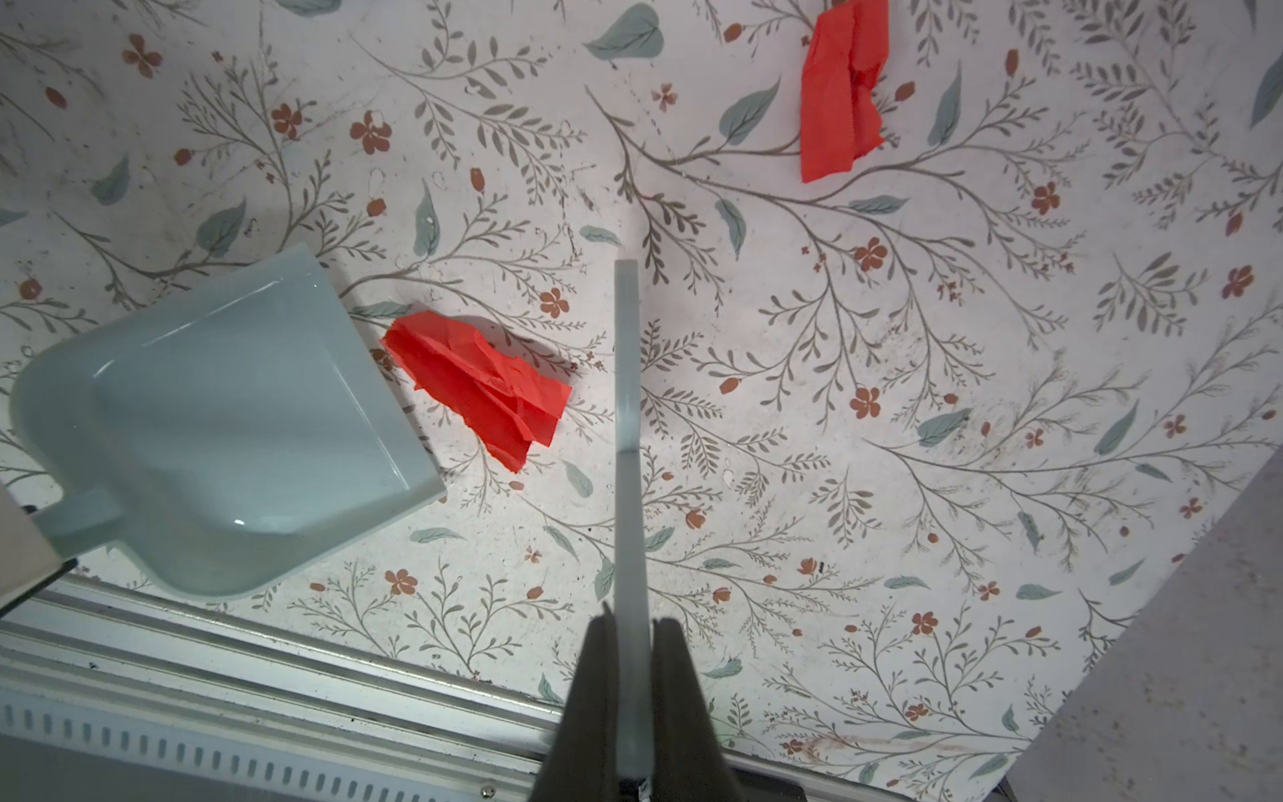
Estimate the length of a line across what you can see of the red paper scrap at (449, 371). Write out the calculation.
Physical size ≈ 9.4 cm
Endpoints: (387, 333), (552, 436)
Apparent size = √((552 - 387)² + (436 - 333)²) = 195 px
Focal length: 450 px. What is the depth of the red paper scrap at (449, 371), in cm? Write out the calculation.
Distance from the camera = focal length · physical size / apparent size = 450 · 9.4 / 195 = 21.7 cm
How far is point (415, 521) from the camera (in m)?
0.26
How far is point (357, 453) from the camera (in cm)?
23.9
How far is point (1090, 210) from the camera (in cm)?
22.9
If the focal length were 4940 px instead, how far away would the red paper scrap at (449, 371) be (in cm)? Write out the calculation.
Distance from the camera = focal length · physical size / apparent size = 4940 · 9.4 / 195 = 238.1 cm
